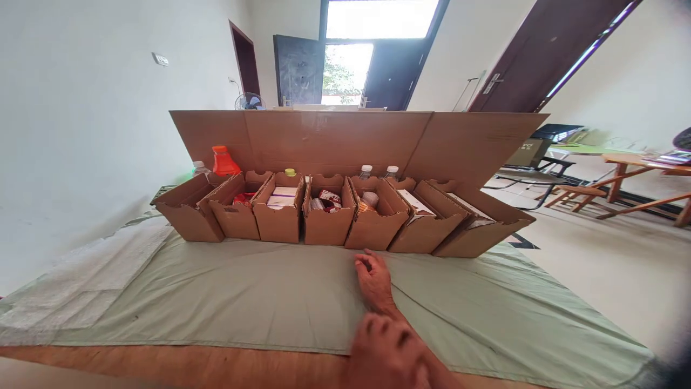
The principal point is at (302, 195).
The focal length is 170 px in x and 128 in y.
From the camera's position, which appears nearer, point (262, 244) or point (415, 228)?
point (415, 228)

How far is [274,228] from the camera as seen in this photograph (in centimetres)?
45.8

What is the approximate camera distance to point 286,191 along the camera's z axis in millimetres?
583

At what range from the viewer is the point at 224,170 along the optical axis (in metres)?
0.595

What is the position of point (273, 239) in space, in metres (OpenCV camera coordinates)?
(-0.085, 0.171, 0.500)

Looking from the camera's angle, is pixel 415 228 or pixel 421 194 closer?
pixel 415 228

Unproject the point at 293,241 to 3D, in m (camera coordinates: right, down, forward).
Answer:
(-0.026, 0.179, 0.497)

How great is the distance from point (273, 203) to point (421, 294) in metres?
0.451

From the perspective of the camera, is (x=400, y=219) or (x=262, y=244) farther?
(x=262, y=244)

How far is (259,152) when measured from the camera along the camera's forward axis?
61.8cm

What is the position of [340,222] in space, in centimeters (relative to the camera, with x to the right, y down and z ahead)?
(9.6, 8.8, 42.4)

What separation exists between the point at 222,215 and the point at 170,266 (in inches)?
8.29

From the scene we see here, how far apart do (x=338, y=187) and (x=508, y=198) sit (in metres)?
2.711

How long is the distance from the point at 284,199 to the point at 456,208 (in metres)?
0.432

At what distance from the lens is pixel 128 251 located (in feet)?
1.482

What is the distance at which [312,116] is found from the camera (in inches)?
20.02

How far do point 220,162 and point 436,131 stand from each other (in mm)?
674

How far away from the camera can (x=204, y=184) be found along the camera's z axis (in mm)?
592

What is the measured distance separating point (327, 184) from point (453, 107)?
171.34 inches

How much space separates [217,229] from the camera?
48.0 cm

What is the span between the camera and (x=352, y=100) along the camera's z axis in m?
7.243
